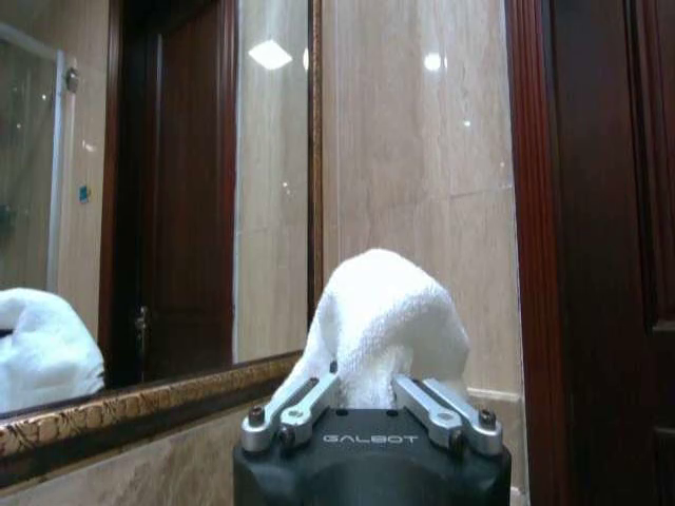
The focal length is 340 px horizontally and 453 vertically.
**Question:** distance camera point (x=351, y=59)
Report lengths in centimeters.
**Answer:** It's 87.5 centimeters away.

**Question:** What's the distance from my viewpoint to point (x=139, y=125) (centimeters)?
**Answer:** Depth: 146.8 centimeters.

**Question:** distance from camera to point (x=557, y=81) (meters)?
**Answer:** The depth is 0.708 meters.

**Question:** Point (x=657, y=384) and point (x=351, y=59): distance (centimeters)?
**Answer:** My estimate is 80.8 centimeters.

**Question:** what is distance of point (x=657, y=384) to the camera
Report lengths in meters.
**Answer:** Around 0.602 meters.

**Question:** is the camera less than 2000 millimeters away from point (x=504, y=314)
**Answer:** Yes

